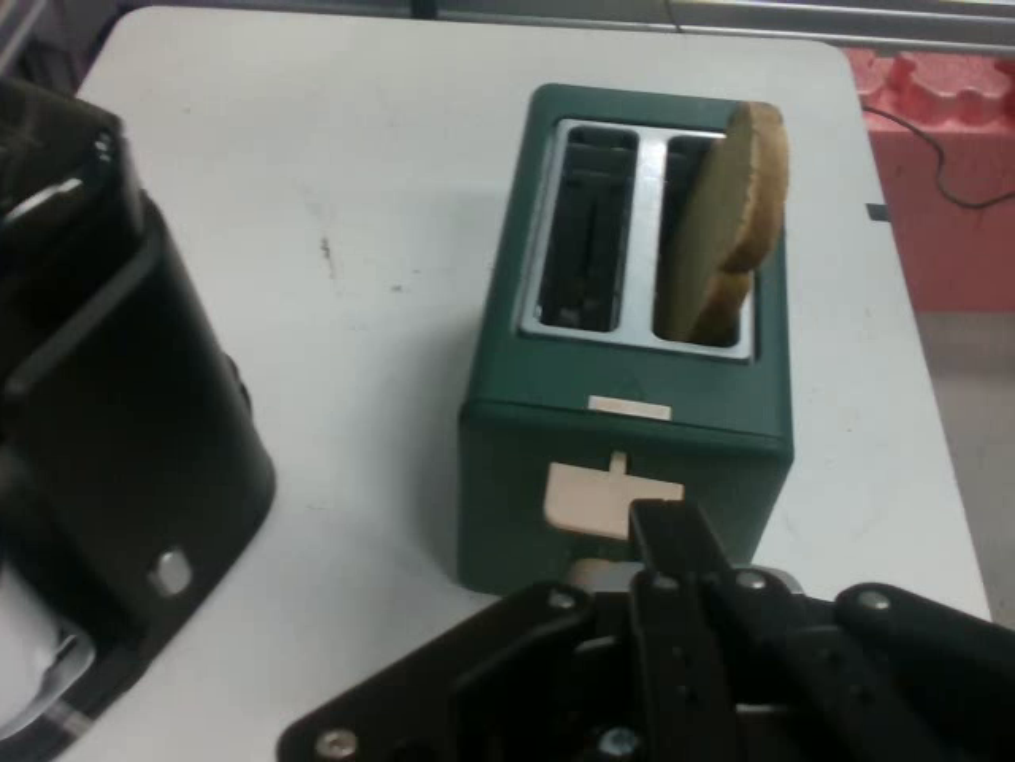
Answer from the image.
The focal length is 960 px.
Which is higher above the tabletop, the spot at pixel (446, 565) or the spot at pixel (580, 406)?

The spot at pixel (580, 406) is higher.

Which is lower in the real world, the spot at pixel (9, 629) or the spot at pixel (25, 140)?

The spot at pixel (9, 629) is lower.

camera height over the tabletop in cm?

It's 44.3 cm up.

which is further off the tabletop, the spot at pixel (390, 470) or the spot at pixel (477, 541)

It's the spot at pixel (477, 541).

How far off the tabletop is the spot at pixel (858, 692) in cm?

It's 34.0 cm up.

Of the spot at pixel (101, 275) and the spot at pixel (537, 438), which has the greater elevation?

The spot at pixel (101, 275) is higher.

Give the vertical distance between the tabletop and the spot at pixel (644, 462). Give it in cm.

It's 14.4 cm up.

